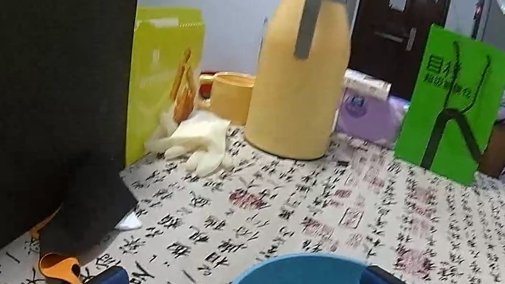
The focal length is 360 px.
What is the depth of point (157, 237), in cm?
35.0
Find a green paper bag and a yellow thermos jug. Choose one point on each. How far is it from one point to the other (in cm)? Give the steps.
Green paper bag: at (464, 75), depth ≈ 56.8 cm
Yellow thermos jug: at (304, 52), depth ≈ 48.4 cm
Difference in the image plane ≈ 32.5 cm
Depth difference = 56.8 - 48.4 = 8.4 cm
Total distance = √(difference in the image plane² + depth difference²) = √(32.5² + 8.4²) = 33.6 cm
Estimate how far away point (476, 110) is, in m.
0.578
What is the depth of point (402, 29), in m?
4.250
